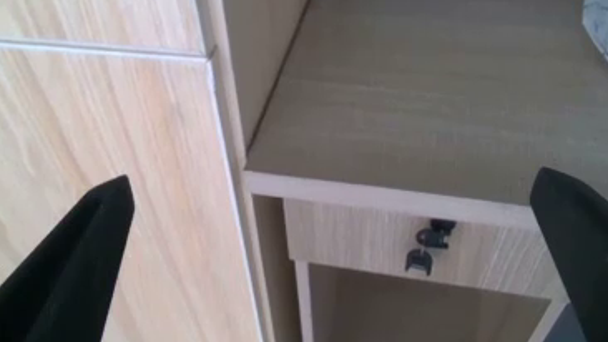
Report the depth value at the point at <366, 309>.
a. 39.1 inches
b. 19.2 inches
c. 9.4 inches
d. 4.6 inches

a

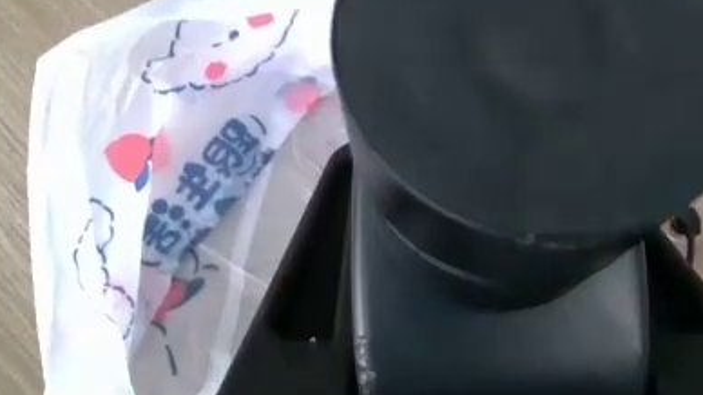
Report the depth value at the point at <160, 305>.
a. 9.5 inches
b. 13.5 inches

b

